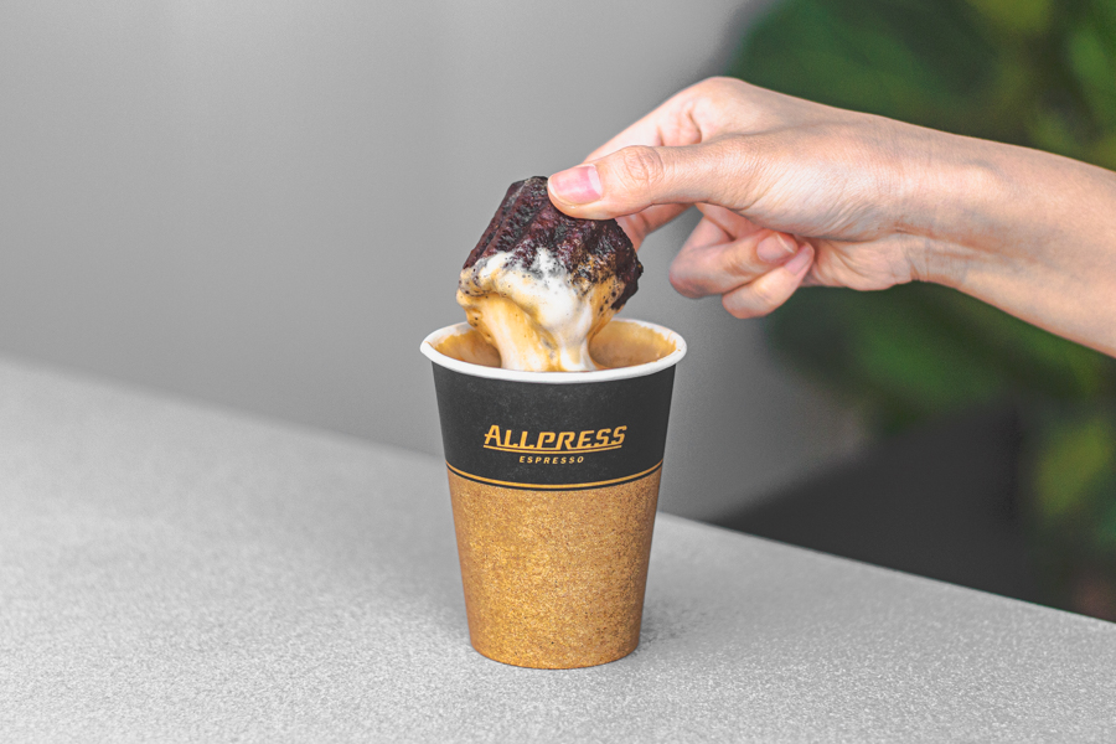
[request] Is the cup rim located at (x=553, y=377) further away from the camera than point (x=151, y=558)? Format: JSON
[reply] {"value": false}
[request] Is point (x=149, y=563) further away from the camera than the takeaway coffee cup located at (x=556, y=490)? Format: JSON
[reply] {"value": true}
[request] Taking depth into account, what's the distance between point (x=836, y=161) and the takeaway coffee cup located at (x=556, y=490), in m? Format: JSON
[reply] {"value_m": 0.138}
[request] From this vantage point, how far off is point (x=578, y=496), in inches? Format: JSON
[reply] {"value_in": 19.6}
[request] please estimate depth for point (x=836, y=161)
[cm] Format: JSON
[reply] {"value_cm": 52.8}
